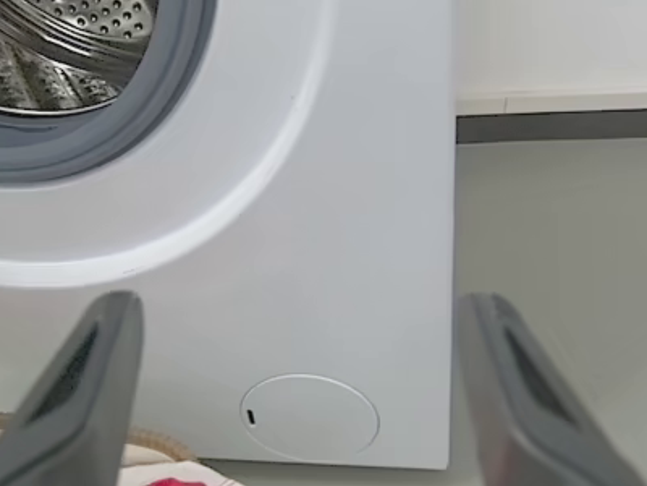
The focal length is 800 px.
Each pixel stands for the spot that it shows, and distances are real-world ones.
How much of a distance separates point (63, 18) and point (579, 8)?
2.037 feet

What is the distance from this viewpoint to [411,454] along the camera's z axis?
2.173 feet

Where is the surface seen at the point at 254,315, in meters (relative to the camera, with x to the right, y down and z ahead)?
(-0.052, 0.052, 0.580)

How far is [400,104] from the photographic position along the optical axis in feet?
1.53

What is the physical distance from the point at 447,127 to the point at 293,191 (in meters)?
0.10

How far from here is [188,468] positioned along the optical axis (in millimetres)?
532

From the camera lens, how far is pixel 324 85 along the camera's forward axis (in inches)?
18.19

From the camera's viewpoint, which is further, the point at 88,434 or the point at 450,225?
the point at 450,225

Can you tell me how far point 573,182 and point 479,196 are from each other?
122mm

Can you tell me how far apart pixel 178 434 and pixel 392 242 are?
0.28 m

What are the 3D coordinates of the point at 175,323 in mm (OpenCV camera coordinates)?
(-113, 60, 593)

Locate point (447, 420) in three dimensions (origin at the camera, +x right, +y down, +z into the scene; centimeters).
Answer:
(9.6, 13.9, 63.0)

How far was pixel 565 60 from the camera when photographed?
1060 millimetres

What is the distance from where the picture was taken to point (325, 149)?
48.8 centimetres

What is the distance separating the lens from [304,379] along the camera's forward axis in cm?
61.8

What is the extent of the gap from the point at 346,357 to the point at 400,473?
0.569ft

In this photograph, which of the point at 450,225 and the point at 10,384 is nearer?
the point at 450,225

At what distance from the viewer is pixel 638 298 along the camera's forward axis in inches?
34.02

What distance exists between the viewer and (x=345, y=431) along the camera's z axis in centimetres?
65.1

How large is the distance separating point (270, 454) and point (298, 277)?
0.665 ft

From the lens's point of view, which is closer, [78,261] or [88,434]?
[88,434]

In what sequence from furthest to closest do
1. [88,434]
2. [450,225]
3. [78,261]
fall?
[78,261] > [450,225] > [88,434]

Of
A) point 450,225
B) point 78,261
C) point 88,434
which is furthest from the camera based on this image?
point 78,261
